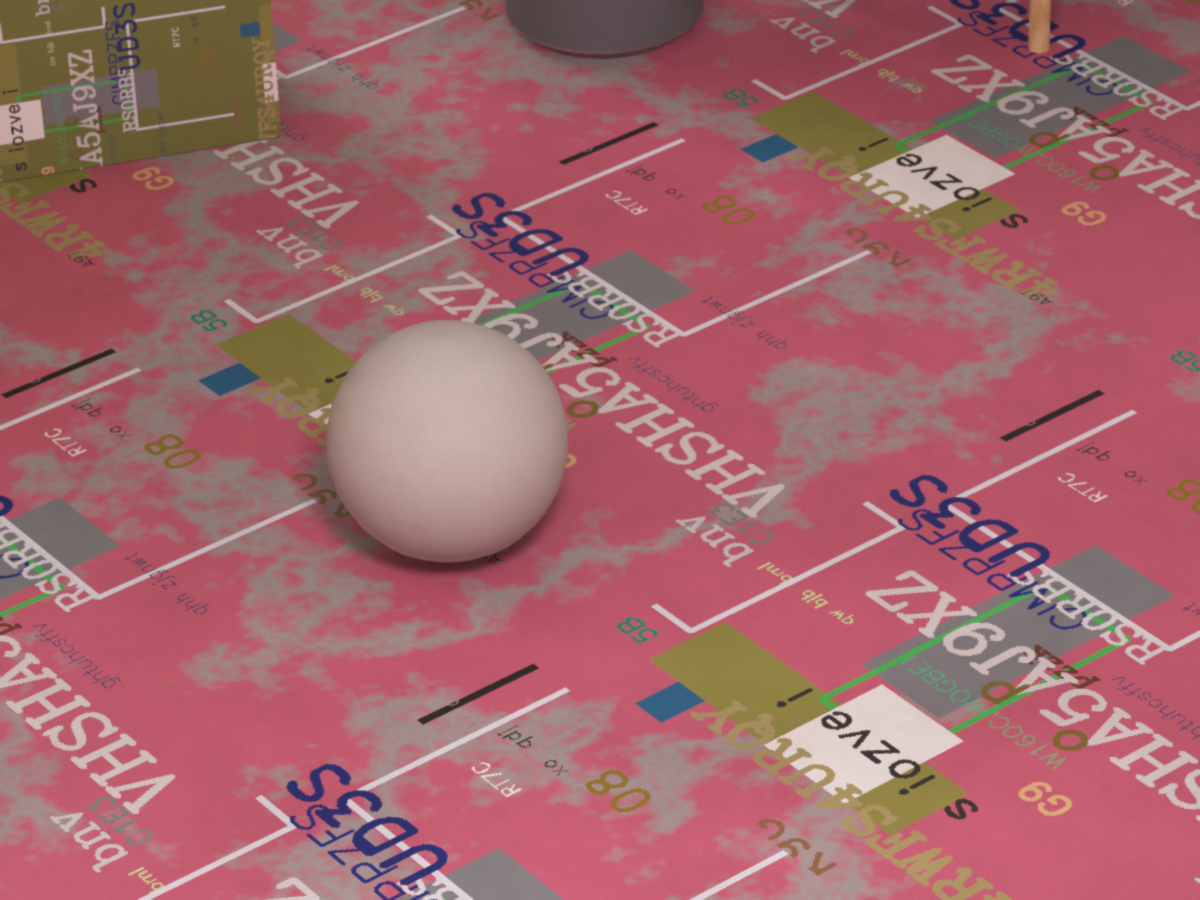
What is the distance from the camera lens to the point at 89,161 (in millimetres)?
1467

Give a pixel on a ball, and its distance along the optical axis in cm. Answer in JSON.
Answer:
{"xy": [447, 441], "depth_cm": 124.0}

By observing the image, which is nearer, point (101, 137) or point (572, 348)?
point (572, 348)

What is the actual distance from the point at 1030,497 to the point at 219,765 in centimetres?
24.9

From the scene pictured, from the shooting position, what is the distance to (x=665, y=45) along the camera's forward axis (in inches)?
60.08

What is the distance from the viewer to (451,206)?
1444 millimetres

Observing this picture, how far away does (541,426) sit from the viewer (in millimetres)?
1253

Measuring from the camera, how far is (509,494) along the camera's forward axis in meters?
1.25

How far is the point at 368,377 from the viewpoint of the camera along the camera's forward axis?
125.4 centimetres

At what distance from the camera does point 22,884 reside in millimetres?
1171

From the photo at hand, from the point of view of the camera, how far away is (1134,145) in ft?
4.80

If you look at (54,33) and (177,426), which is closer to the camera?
(177,426)

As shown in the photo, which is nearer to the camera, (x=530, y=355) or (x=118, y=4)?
(x=530, y=355)

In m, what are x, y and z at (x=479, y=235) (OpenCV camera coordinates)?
(-0.037, -0.066, 1.429)

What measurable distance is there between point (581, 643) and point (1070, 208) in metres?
0.27

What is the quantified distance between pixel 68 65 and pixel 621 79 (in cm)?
18.4

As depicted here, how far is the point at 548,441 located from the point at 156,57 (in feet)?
0.87

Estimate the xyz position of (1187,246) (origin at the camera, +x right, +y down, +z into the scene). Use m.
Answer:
(0.179, -0.062, 1.412)
